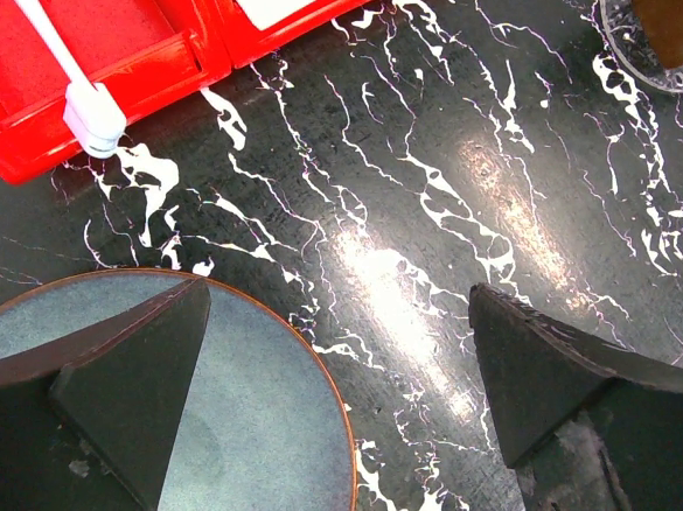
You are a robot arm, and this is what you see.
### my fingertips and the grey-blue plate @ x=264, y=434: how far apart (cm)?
~12.8 centimeters.

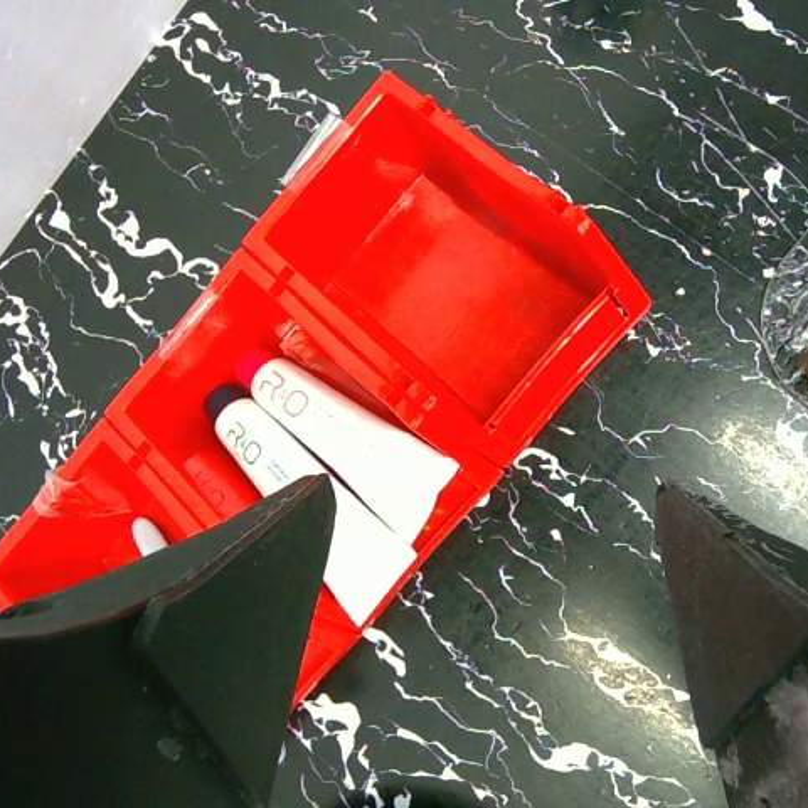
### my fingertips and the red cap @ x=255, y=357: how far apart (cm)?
~29.0 centimeters.

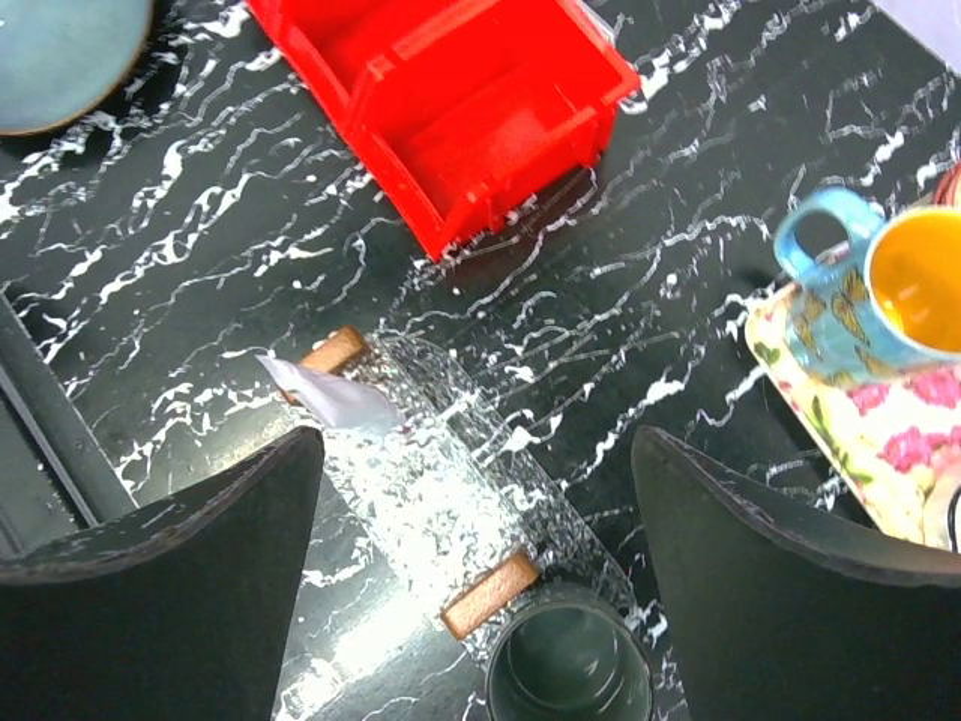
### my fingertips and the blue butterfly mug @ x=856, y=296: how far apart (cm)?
~27.6 centimeters.

